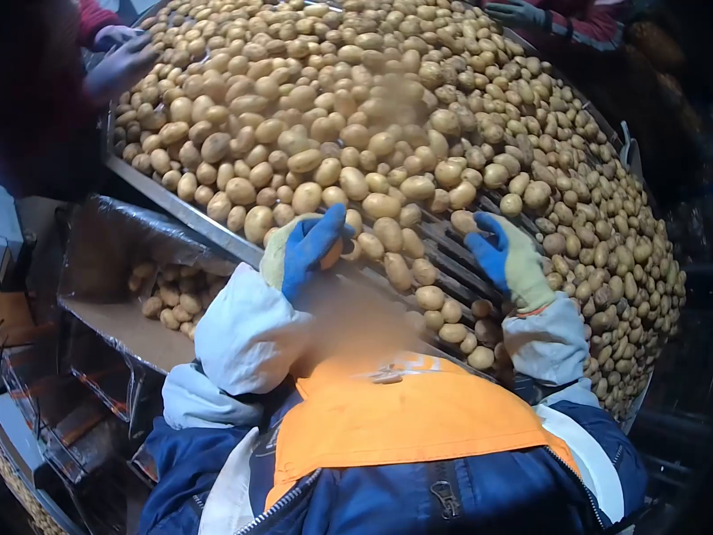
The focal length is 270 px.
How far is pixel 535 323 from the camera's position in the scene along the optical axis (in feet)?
0.907

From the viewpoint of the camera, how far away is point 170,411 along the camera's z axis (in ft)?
0.745

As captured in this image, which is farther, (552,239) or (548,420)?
(552,239)

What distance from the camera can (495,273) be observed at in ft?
1.087

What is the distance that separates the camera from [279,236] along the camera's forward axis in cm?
29.7

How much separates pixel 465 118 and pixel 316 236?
0.394 m

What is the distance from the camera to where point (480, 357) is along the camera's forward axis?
440 mm

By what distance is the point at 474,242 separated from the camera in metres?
0.364

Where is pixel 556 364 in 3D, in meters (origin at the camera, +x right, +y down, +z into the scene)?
(0.258, 0.124, 0.264)

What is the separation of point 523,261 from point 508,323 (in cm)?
8.5

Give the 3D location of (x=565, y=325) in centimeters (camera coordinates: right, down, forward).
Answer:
(25.9, 7.1, 26.0)

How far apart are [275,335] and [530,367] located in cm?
32.4

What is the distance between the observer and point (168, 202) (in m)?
0.365

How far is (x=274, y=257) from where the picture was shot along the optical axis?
0.923 feet

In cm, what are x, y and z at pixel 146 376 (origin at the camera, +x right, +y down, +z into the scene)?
(-48.5, 26.2, 46.3)

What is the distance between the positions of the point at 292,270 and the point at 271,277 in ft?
0.089

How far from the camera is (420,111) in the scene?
1.439ft

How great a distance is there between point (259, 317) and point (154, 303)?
520 millimetres

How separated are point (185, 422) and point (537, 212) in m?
0.703
